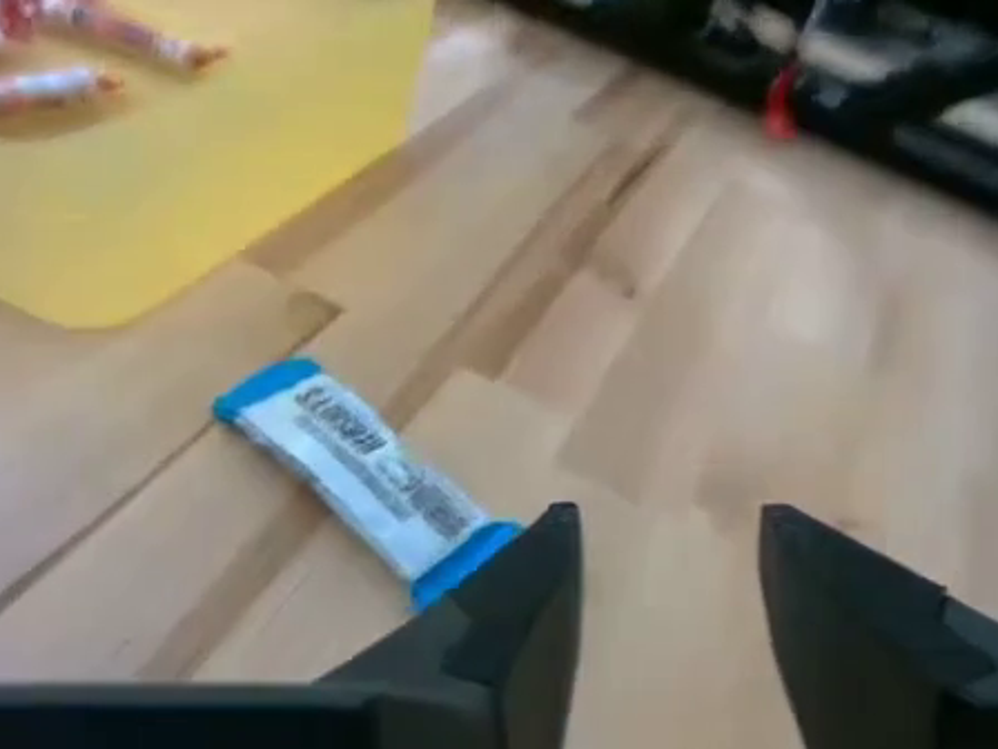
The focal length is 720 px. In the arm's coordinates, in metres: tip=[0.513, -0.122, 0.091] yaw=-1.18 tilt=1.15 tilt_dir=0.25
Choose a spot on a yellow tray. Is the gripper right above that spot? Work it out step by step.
Yellow tray: at (79, 208)
Spot straight below the gripper: (540, 738)
Gap right in the picture ~ -0.142 m
Gap up in the picture ~ 0.108 m
Picture right, in the arm's axes = (cos(yaw), sin(yaw)) = (cos(-1.18), sin(-1.18)) = (0.381, -0.925)
Picture up, in the arm's axes = (-sin(yaw), cos(yaw)) = (0.925, 0.381)
Move = gap right * picture right + gap up * picture up = -0.142 * (0.381, -0.925) + 0.108 * (0.925, 0.381) = (0.046, 0.172) m
Target = tip + move = (0.513, -0.122) + (0.046, 0.172) = (0.559, 0.050) m
Length of the move = sqrt(0.046**2 + 0.172**2) = 0.178 m
Lined up (within 0.02 m)? 0.178 >= 0.02, so no
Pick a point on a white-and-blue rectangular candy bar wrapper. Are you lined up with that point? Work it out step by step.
White-and-blue rectangular candy bar wrapper: at (411, 513)
Spot straight below the gripper: (540, 738)
Gap right in the picture ~ -0.040 m
Gap up in the picture ~ 0.048 m
Picture right, in the arm's axes = (cos(yaw), sin(yaw)) = (cos(-1.18), sin(-1.18)) = (0.381, -0.925)
Picture up, in the arm's axes = (-sin(yaw), cos(yaw)) = (0.925, 0.381)
Move = gap right * picture right + gap up * picture up = -0.040 * (0.381, -0.925) + 0.048 * (0.925, 0.381) = (0.029, 0.055) m
Target = tip + move = (0.513, -0.122) + (0.029, 0.055) = (0.542, -0.067) m
Length of the move = sqrt(0.029**2 + 0.055**2) = 0.062 m
Lined up (within 0.02 m)? 0.062 >= 0.02, so no
